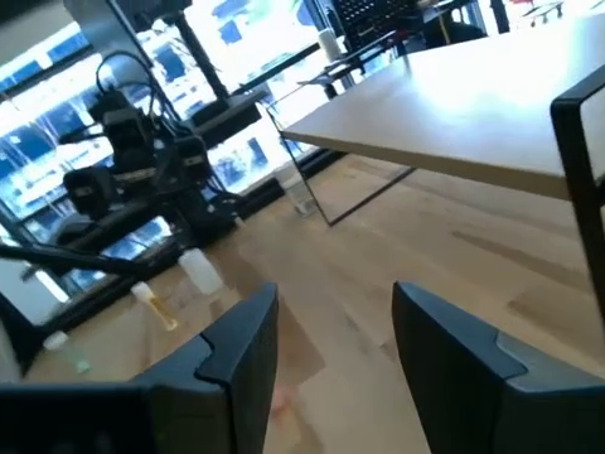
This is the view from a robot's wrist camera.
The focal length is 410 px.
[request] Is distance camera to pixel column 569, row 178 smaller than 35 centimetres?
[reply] yes
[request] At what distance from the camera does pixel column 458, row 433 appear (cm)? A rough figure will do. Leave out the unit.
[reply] 7
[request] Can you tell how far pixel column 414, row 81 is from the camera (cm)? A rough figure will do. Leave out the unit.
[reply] 40
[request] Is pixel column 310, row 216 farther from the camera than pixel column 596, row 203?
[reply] yes
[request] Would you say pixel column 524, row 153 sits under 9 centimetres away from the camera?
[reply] no
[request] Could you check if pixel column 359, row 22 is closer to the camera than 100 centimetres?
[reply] no
